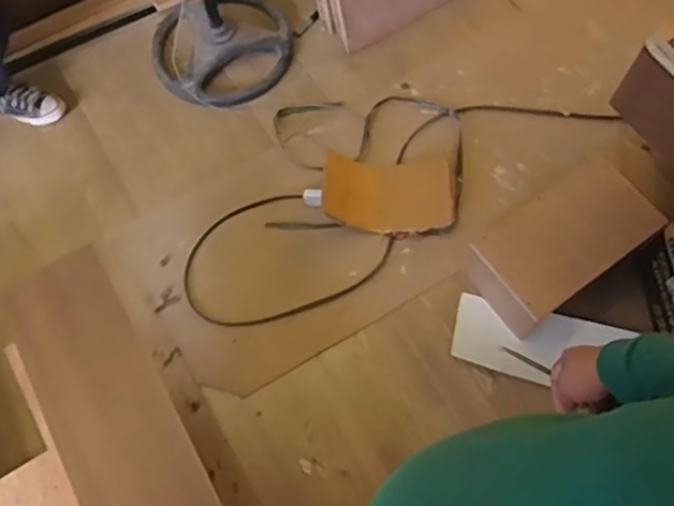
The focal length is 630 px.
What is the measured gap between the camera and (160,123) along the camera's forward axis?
167.0cm

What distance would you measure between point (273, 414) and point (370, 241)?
46.3 centimetres

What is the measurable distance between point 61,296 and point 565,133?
122.9 cm

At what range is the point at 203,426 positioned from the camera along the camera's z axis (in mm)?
1404

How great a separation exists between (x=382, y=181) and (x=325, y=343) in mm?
413

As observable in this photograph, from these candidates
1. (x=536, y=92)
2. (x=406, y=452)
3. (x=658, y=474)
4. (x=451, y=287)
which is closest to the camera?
(x=658, y=474)

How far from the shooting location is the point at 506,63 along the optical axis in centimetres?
168.5

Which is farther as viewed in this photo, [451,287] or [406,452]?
[451,287]

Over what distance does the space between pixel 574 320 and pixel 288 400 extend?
0.68m

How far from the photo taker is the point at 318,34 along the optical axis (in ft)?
5.77

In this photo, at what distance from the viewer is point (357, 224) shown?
151.7 centimetres

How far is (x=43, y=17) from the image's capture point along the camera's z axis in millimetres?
1639

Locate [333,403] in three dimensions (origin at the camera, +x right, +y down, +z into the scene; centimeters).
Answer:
(-0.8, 33.9, 141.6)

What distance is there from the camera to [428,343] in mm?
1434

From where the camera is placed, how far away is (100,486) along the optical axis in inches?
42.24

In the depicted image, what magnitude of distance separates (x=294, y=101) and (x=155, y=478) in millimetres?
1028

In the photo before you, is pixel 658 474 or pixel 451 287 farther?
pixel 451 287

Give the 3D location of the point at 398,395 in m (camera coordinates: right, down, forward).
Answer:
(0.138, 0.318, 1.409)

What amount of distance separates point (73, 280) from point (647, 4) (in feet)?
5.26

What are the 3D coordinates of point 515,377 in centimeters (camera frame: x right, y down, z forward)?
(39.4, 27.6, 139.1)

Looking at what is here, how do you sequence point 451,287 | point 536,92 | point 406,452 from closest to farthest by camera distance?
point 406,452, point 451,287, point 536,92

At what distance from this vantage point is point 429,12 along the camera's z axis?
1.74 m

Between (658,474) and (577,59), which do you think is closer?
(658,474)
